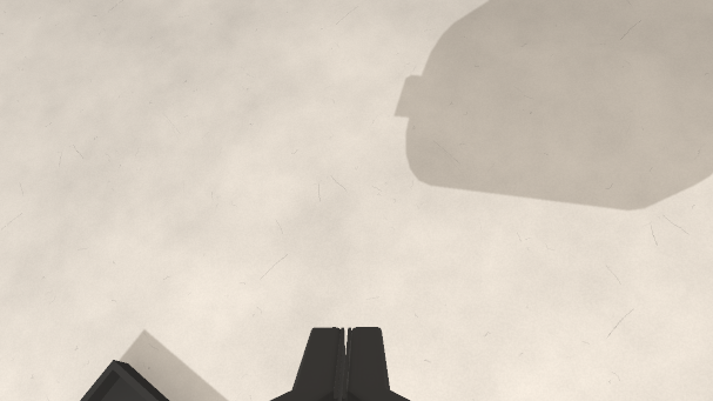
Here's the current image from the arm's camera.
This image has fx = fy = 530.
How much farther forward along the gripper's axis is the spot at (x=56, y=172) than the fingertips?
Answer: Roughly 15.0 centimeters.
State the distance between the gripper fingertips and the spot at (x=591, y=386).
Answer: Roughly 11.2 centimeters.
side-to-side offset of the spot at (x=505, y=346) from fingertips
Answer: Right 6.3 centimeters.
